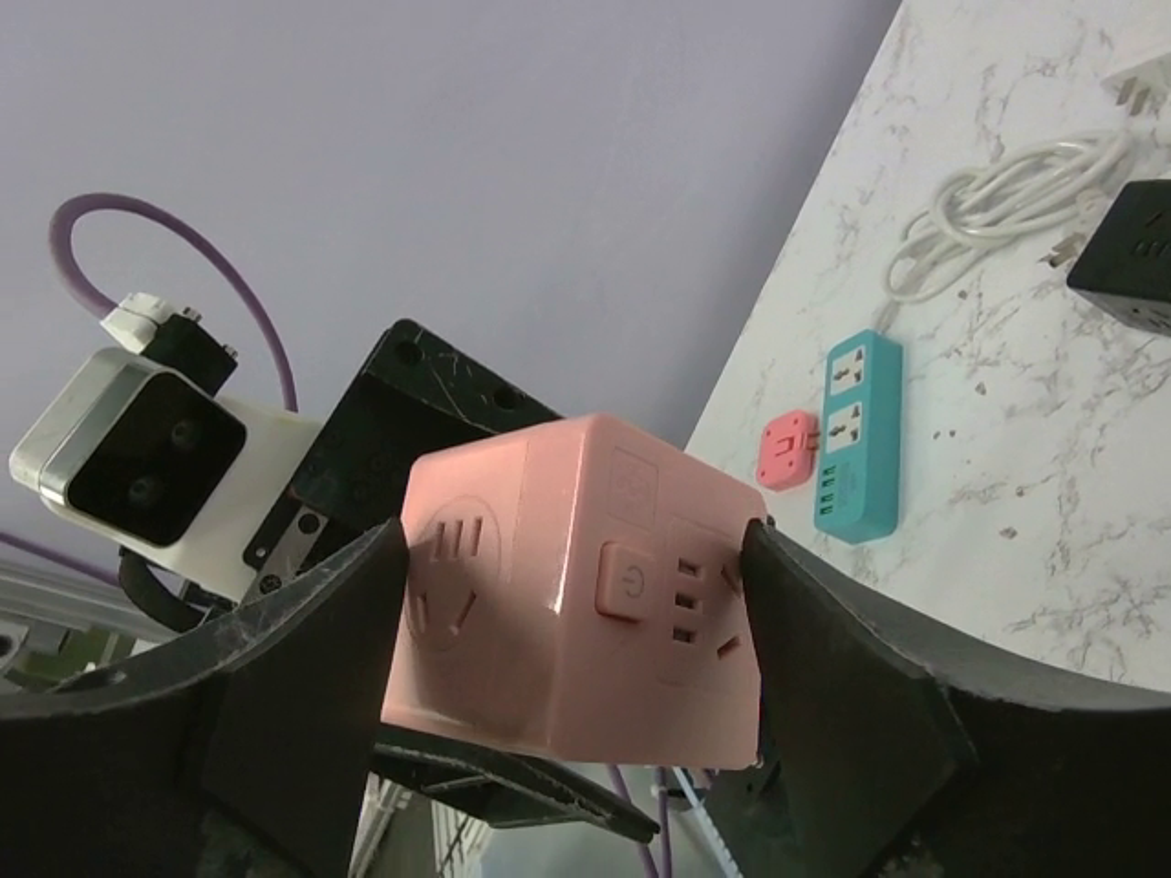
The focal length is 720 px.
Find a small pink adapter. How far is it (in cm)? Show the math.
Pixel: (575, 626)
Edge pixels: (568, 758), (590, 418)
Span in the image = sqrt((590 - 568)**2 + (758 - 418)**2) = 341 px
Actual span ~ 5.7 cm
Distance from the camera = focal length * actual span / span in the image = 720 * 5.7 / 341 = 12.0 cm
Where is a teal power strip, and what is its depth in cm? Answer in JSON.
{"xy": [855, 511], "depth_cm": 48.7}
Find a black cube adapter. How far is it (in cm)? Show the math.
Pixel: (1120, 273)
Edge pixels: (1118, 194), (1118, 319)
Span in the image = 319 - 194 = 125 px
Actual span ~ 6.2 cm
Distance from the camera = focal length * actual span / span in the image = 720 * 6.2 / 125 = 35.7 cm
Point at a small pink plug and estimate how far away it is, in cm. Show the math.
Pixel: (791, 434)
Edge pixels: (781, 489), (793, 413)
Span in the image = sqrt((793 - 781)**2 + (489 - 413)**2) = 77 px
Actual span ~ 6.6 cm
Distance from the camera = focal length * actual span / span in the image = 720 * 6.6 / 77 = 61.7 cm
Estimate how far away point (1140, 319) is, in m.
0.361
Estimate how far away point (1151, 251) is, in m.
0.331
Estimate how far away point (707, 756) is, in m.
0.139
